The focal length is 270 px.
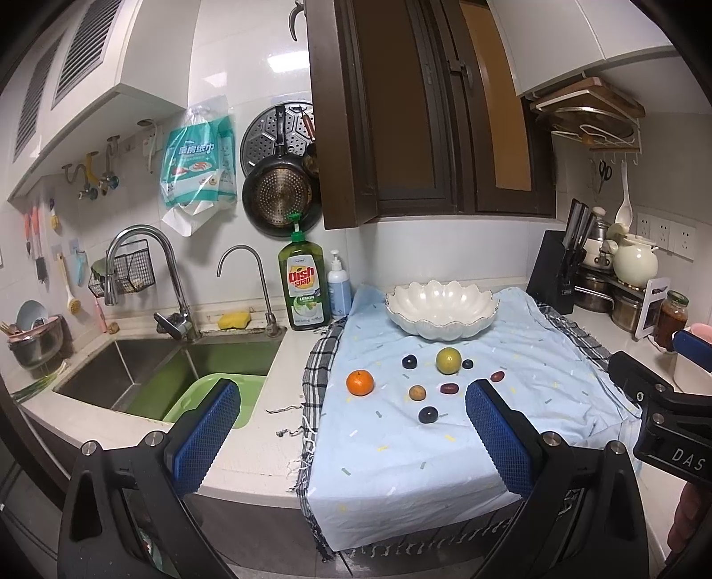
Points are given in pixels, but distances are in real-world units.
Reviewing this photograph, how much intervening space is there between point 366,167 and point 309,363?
0.49 m

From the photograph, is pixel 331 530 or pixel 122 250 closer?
pixel 331 530

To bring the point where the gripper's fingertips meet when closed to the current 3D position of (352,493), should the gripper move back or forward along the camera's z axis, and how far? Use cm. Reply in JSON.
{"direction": "forward", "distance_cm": 14.0}

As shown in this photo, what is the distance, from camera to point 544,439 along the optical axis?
0.211 ft

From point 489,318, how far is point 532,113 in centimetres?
78.1

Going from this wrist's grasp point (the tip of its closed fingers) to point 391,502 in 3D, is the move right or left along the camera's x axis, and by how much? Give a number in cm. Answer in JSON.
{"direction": "right", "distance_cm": 4.7}

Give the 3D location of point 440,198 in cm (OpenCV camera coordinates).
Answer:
(29.3, -34.9, 83.3)

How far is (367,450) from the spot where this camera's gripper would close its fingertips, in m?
0.26

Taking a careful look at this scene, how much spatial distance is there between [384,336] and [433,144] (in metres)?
0.65

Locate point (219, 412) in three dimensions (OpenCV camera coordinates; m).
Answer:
(-0.051, 0.042, 0.090)

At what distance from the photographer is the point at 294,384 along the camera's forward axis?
1.602 feet

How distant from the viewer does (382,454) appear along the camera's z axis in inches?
12.63

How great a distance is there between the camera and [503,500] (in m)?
0.27

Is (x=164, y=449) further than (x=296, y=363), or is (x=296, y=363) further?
(x=296, y=363)

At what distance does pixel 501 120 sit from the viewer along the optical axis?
65.7 centimetres

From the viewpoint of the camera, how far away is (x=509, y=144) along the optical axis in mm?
688

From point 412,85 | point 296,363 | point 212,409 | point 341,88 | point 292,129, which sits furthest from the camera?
point 412,85

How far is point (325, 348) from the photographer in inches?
23.35

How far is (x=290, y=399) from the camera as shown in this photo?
449mm

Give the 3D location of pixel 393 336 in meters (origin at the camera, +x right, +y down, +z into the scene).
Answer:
(0.094, 0.076, 0.624)

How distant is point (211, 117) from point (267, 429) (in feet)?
2.61

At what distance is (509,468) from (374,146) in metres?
0.90

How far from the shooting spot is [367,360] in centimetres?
54.1

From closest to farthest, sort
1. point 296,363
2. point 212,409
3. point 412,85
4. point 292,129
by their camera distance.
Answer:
point 212,409, point 296,363, point 292,129, point 412,85

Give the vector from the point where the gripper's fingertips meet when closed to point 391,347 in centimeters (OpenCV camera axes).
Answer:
(8.3, 5.9, 44.7)

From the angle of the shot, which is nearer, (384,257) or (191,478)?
(191,478)

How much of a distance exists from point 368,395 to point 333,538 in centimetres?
24.5
